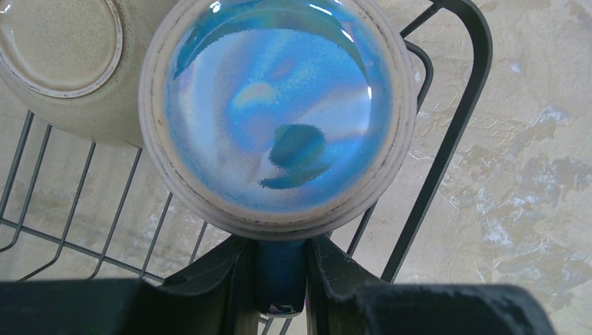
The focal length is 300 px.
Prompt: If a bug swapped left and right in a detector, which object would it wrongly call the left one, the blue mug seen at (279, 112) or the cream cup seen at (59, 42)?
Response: the blue mug

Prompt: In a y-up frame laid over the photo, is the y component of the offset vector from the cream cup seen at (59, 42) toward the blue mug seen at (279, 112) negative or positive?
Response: negative

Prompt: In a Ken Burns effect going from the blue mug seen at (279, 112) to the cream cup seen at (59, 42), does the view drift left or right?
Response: left

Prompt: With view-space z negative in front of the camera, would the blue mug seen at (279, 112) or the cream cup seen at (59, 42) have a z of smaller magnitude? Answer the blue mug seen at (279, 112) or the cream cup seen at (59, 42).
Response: the blue mug

